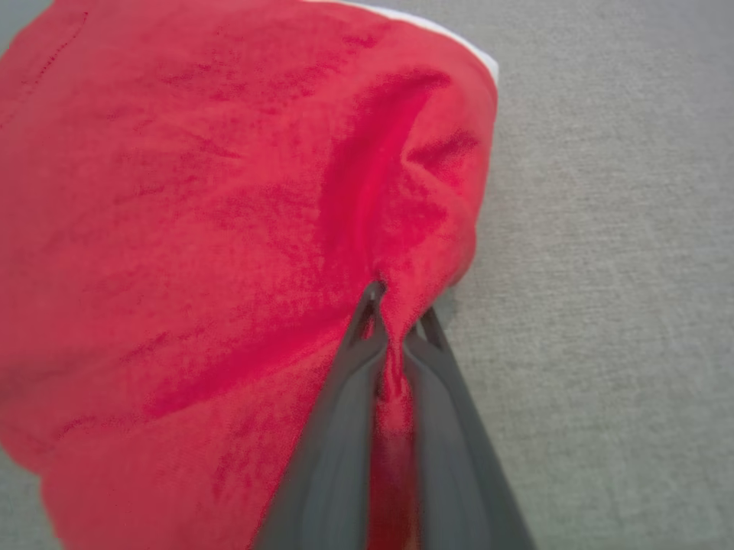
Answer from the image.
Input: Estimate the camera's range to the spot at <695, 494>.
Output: ~88 mm
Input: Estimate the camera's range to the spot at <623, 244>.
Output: ~123 mm
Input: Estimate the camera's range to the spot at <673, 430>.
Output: ~96 mm
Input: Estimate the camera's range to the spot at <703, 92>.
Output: ~153 mm
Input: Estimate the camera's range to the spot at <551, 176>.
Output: ~139 mm
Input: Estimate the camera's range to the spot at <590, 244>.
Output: ~124 mm
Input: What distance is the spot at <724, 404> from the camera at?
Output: ~96 mm
